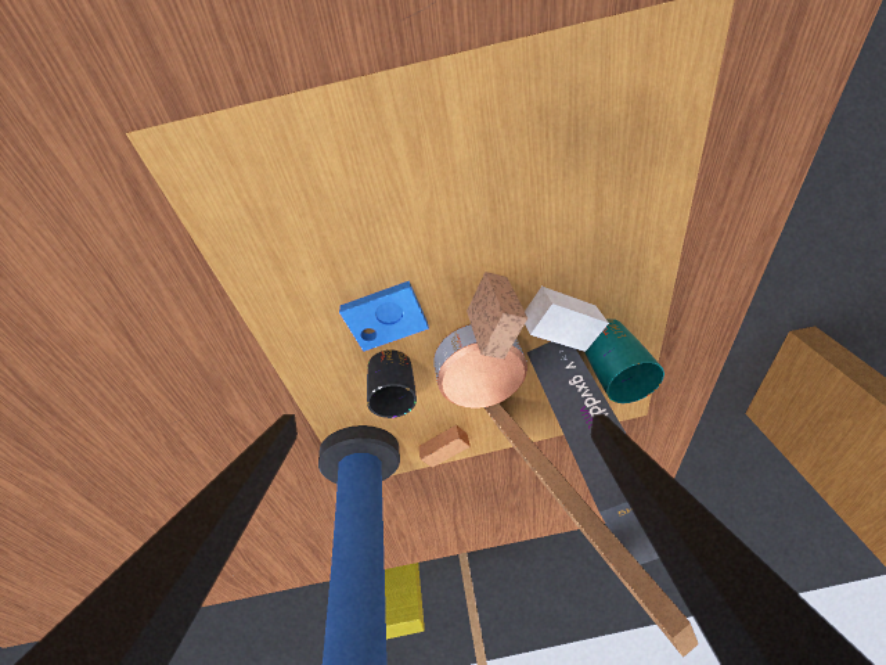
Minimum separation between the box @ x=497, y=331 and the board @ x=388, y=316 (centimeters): 3.6 cm
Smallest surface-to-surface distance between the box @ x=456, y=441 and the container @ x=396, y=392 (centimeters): 9.8 cm
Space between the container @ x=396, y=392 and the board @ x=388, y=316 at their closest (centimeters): 1.4 cm
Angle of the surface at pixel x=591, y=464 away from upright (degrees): 0°
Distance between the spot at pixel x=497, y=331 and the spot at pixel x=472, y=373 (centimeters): 7.3 cm
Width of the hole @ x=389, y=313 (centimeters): 2.3 cm
